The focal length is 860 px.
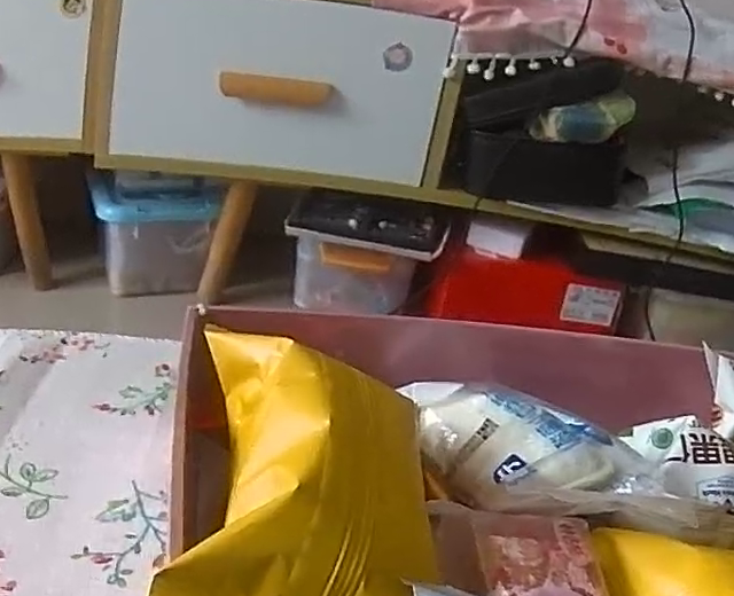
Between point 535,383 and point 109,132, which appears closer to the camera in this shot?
point 535,383

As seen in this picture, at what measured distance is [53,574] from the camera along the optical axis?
0.23m

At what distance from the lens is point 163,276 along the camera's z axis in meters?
1.08

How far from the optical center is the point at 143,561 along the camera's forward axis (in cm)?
24.2

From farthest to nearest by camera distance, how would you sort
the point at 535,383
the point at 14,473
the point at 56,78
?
the point at 56,78, the point at 535,383, the point at 14,473

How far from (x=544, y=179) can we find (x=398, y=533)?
0.84 m

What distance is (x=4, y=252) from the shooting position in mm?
1075

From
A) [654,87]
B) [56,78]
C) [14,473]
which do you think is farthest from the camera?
[654,87]

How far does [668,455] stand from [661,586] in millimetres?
55

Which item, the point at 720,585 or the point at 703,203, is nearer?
the point at 720,585

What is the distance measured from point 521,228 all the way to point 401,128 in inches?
7.90

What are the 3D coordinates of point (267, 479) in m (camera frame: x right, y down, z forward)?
(-0.022, 0.038, 0.181)

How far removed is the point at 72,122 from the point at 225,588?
888mm

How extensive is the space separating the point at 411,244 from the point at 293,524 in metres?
0.86

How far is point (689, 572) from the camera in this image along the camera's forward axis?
0.655ft

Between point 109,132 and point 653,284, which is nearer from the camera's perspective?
point 109,132

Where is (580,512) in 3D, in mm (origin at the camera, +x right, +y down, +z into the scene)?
(58, 58, 223)

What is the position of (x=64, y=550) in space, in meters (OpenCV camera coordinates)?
(-0.094, 0.072, 0.242)

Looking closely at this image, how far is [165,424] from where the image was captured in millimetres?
306

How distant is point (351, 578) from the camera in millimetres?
169

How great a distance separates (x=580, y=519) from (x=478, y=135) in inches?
31.02

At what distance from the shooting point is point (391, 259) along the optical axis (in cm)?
105.7

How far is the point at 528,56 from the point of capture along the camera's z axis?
920 mm
